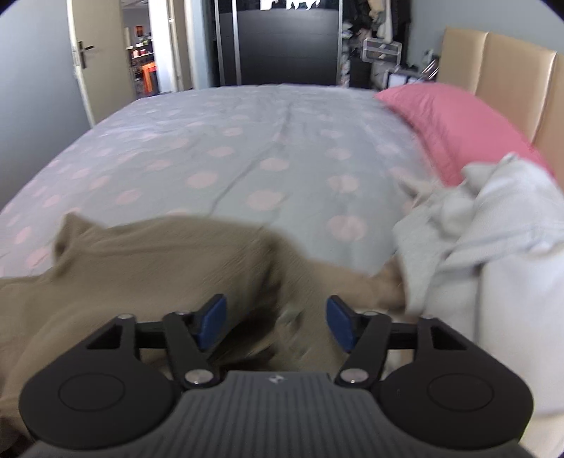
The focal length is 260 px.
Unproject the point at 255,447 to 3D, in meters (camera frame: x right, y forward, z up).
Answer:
(-0.004, 0.035, -0.037)

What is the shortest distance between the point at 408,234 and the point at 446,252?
0.268ft

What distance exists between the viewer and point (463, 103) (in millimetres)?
639

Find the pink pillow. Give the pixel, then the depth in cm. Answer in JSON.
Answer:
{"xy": [451, 120], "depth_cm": 62.3}

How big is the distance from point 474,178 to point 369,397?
342 millimetres

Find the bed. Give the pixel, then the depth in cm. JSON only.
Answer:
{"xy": [247, 141], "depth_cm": 74.8}

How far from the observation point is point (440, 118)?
656 mm

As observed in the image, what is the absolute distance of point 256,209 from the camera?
0.518 metres

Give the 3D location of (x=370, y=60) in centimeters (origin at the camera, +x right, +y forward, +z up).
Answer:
(84.3, 191.0, 161.3)

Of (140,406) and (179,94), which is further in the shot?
(179,94)

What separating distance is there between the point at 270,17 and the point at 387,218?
219.1cm

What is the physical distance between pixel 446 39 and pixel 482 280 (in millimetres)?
1614

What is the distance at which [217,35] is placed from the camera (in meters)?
1.824

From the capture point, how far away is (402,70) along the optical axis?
1.319m

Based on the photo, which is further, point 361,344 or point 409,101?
point 409,101

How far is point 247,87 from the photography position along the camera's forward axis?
1285 millimetres

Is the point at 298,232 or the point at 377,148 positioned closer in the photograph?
the point at 298,232

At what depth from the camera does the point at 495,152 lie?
51.0 cm

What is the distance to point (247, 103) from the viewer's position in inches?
41.12

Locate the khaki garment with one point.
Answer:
(141, 268)
